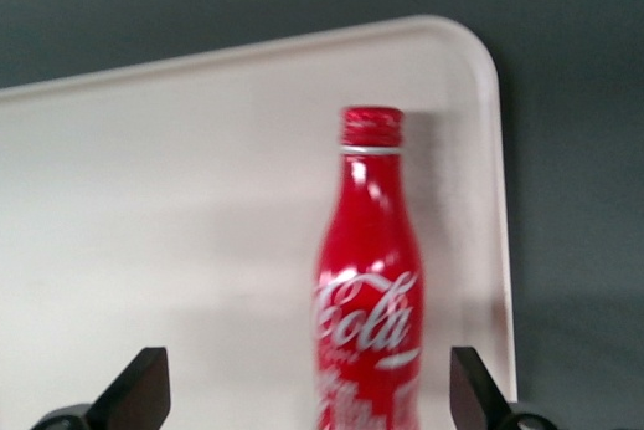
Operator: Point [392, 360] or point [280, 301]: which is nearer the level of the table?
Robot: Point [280, 301] is lower.
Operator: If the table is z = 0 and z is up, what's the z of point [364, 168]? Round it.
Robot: Its height is 4 cm.
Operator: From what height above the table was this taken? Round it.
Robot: The camera is at 26 cm.
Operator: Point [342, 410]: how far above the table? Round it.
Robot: It's 5 cm up.
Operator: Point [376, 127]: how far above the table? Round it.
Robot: Its height is 4 cm.
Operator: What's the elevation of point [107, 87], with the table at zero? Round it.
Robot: Its height is 0 cm.
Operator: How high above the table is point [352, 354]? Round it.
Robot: It's 5 cm up.
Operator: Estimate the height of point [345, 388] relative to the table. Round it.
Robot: Its height is 5 cm.
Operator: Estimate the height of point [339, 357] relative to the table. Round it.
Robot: Its height is 5 cm.
